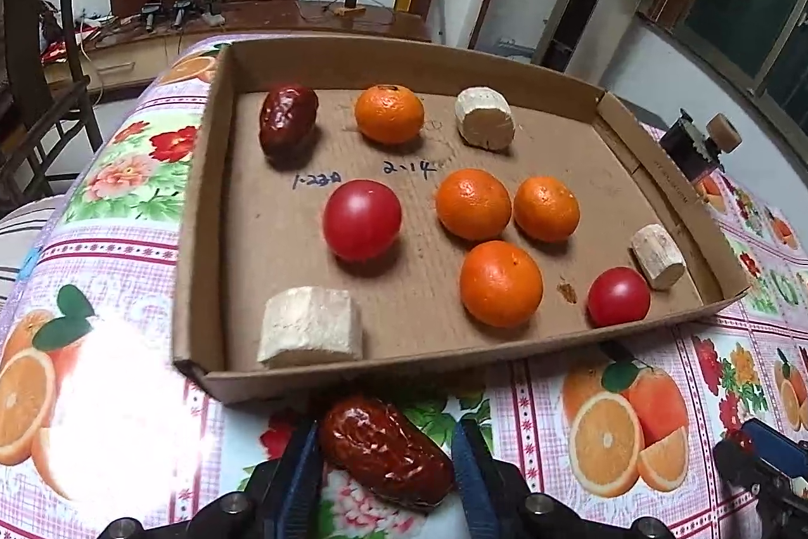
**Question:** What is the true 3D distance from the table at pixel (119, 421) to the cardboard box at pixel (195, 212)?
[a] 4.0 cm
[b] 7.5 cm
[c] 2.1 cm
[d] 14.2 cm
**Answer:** b

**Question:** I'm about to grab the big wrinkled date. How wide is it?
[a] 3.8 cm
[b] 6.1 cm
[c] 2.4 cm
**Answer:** c

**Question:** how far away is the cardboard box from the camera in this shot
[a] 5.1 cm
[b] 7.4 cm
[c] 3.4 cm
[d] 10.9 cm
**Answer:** d

